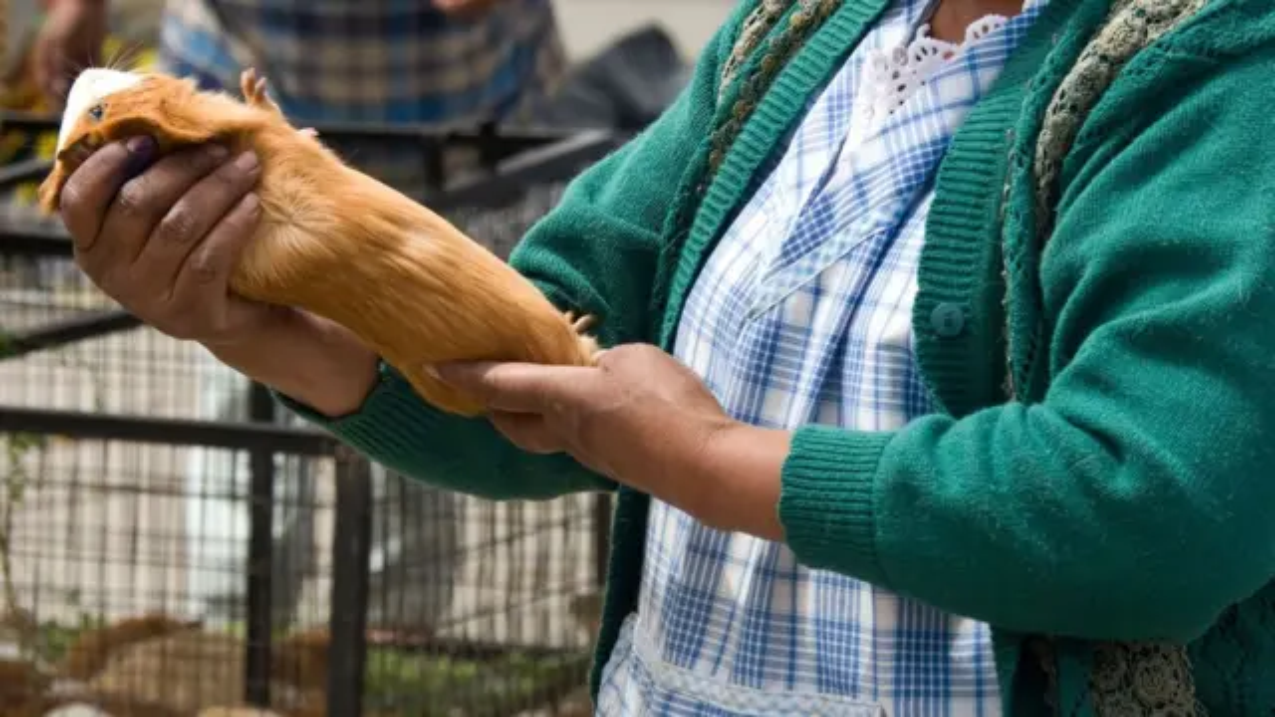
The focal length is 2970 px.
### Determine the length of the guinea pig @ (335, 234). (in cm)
29 cm

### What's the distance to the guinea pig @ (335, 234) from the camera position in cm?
147 cm

